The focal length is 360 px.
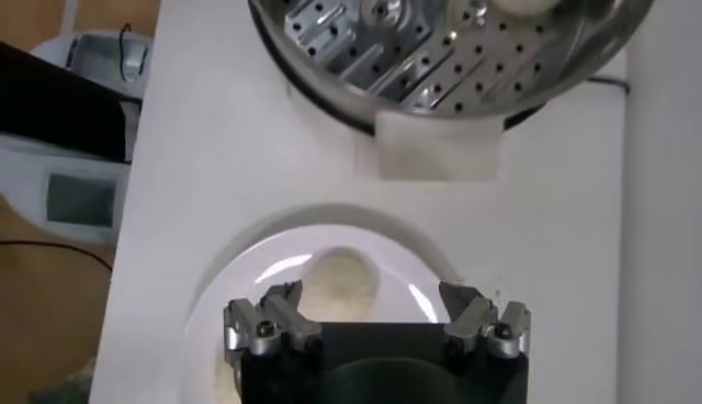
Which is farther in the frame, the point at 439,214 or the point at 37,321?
the point at 37,321

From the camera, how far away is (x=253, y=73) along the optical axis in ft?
1.459

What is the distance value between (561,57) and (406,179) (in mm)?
181

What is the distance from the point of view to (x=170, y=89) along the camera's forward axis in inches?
17.23

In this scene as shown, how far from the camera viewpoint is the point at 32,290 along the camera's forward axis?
1154mm

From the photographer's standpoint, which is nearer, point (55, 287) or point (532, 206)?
point (532, 206)

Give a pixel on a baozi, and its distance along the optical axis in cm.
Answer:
(338, 285), 37.4 cm

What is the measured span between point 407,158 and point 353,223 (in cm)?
19.5

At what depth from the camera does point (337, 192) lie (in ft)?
1.419

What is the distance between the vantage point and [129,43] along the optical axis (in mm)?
989

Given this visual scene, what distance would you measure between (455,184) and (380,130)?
22.8 centimetres

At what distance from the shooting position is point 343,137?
440 millimetres

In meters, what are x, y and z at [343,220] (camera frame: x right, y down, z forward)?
(-0.013, 0.016, 0.429)

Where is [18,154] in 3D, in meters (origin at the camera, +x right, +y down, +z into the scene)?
(-0.881, -0.136, 0.944)

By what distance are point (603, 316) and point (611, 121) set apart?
0.241 m

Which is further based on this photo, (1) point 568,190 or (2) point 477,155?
(1) point 568,190

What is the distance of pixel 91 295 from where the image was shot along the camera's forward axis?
1158 mm

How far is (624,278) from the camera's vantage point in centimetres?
43.7
